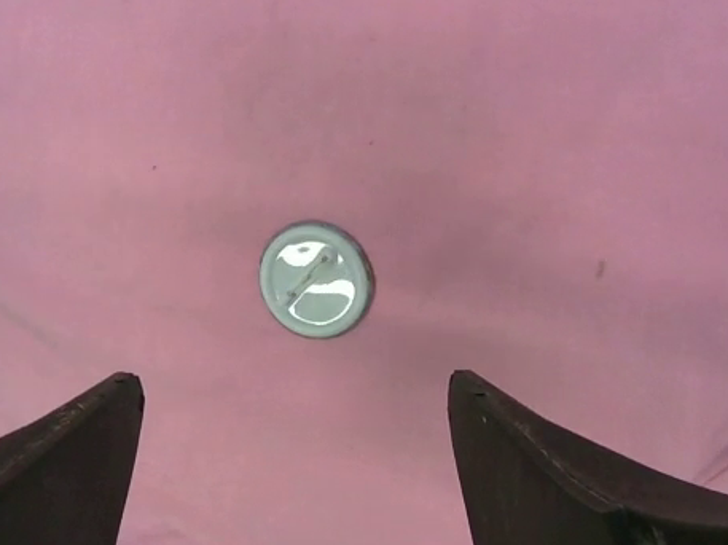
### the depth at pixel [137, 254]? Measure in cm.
24.6

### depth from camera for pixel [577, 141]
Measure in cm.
19.1

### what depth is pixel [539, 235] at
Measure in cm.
20.0

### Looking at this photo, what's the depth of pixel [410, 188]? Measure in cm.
20.8

